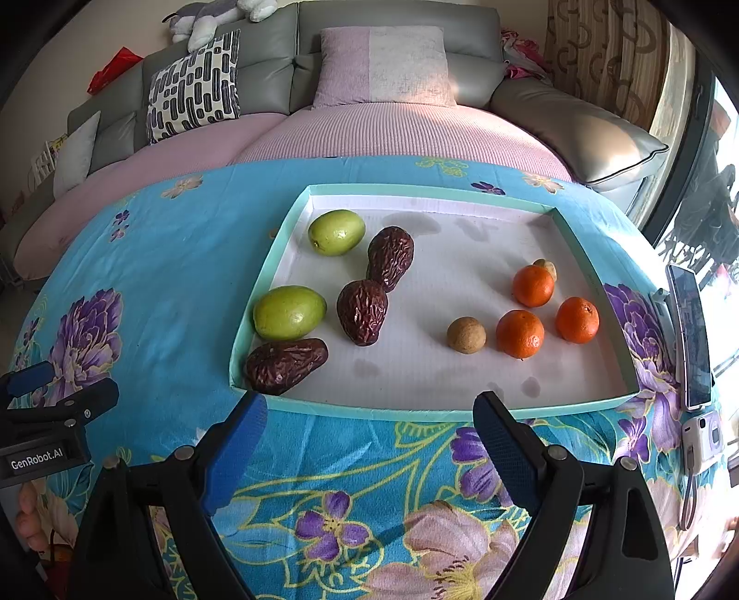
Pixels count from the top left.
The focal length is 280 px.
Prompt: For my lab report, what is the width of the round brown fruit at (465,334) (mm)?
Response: 27 millimeters.

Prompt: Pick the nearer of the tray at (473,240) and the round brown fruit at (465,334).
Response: The round brown fruit.

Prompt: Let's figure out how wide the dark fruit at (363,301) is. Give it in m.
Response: 0.033 meters.

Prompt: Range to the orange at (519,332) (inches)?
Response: 6.7 inches.

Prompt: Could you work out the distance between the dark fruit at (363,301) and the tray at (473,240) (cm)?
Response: 15.2 centimeters.

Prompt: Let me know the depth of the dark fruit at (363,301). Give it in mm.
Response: 185 millimeters.

